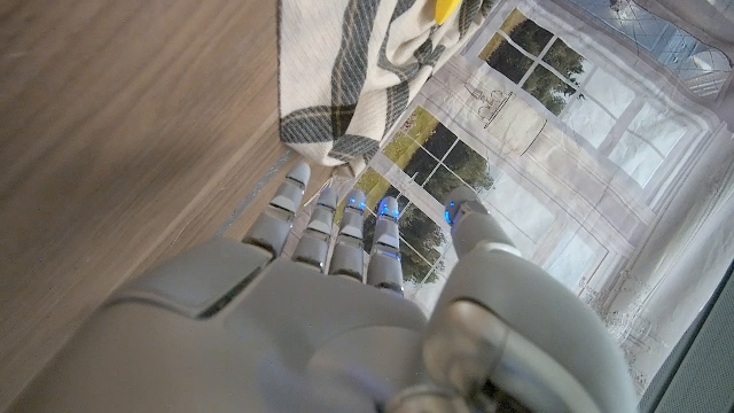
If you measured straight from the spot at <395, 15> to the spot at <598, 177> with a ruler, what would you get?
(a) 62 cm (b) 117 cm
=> a
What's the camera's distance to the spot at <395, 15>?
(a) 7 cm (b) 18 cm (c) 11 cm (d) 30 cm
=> d
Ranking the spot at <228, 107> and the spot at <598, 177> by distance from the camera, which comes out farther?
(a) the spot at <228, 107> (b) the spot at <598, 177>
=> b
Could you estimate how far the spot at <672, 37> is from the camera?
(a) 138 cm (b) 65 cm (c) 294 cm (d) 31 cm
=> b
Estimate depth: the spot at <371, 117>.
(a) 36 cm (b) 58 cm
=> a
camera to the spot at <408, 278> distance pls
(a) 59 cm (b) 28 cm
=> a
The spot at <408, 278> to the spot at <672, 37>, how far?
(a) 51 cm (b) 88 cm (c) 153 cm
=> b
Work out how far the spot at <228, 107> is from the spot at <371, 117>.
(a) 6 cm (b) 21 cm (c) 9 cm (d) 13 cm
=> b
